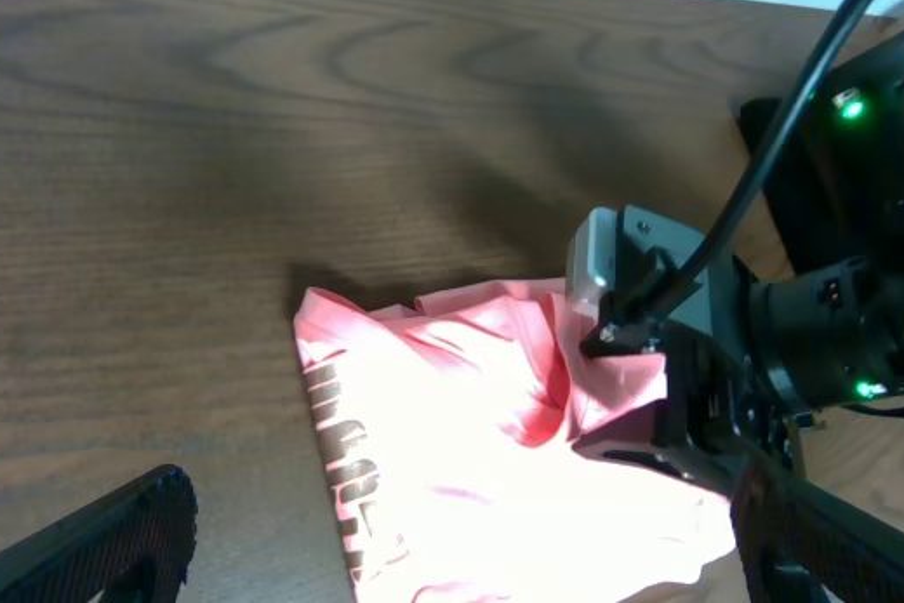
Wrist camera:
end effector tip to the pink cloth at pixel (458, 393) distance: 9in
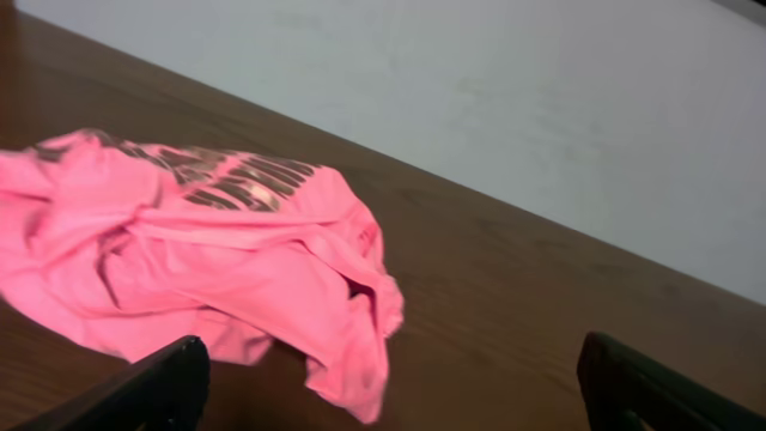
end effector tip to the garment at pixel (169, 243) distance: 9in
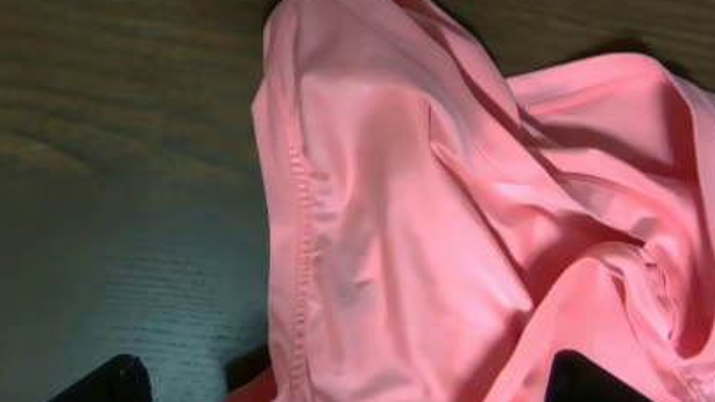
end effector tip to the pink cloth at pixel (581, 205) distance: 8in
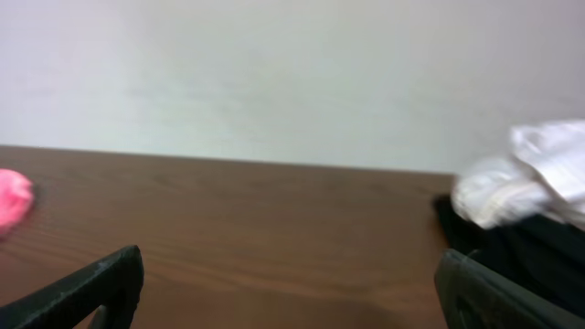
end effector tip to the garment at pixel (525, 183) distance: 12in
